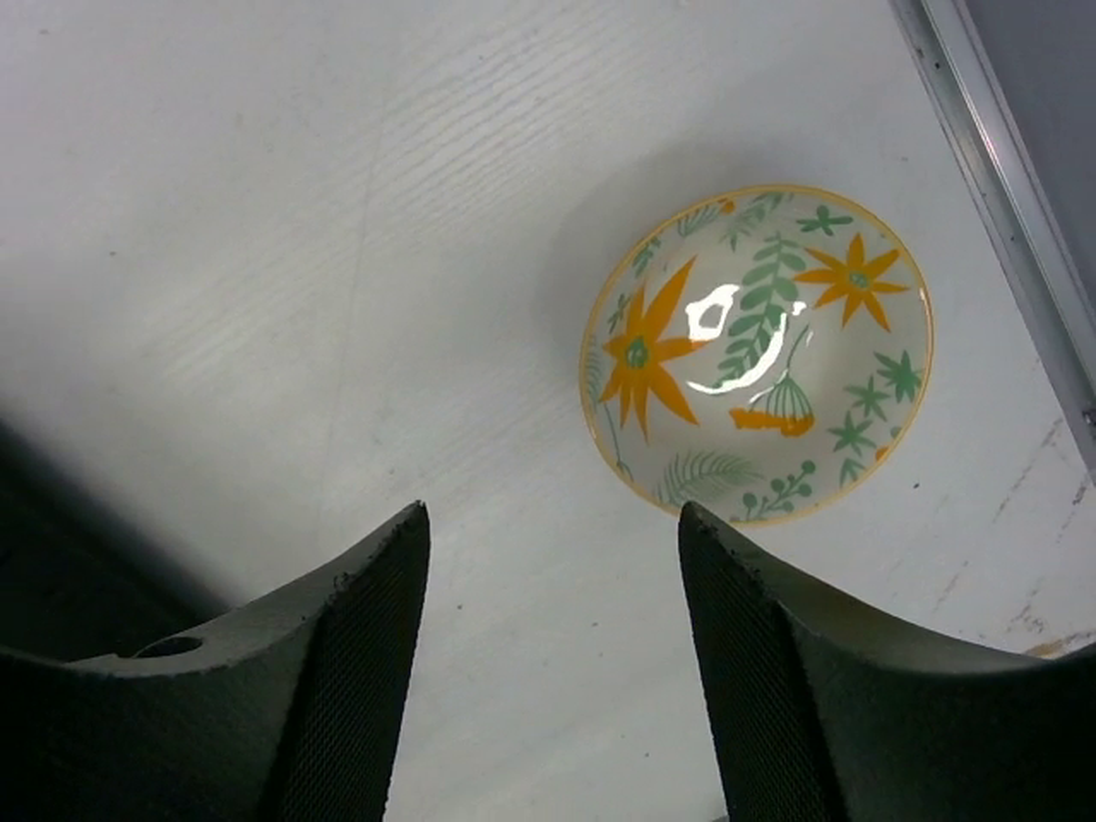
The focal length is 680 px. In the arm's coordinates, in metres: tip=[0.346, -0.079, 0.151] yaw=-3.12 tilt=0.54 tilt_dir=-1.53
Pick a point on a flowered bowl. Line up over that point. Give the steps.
Flowered bowl: pixel (759, 346)
Going straight down, the gripper lands at: (562, 354)
Gap right in the picture ≈ 0.079 m
Gap up in the picture ≈ 0.005 m
Picture right, in the arm's axes = (cos(yaw), sin(yaw)) = (cos(-3.12), sin(-3.12)) = (-1.000, -0.022)
Picture up, in the arm's axes = (-sin(yaw), cos(yaw)) = (0.022, -1.000)
Move = gap right × picture right + gap up × picture up = 0.079 × (-1.000, -0.022) + 0.005 × (0.022, -1.000) = (-0.079, -0.007) m
Goal = tip + move = (0.346, -0.079) + (-0.079, -0.007) = (0.267, -0.086) m
Length of the move = √((-0.079)² + (-0.007)²) = 0.079 m
Lined up before moving (within 0.02 m)? 0.079 ≥ 0.02, so no
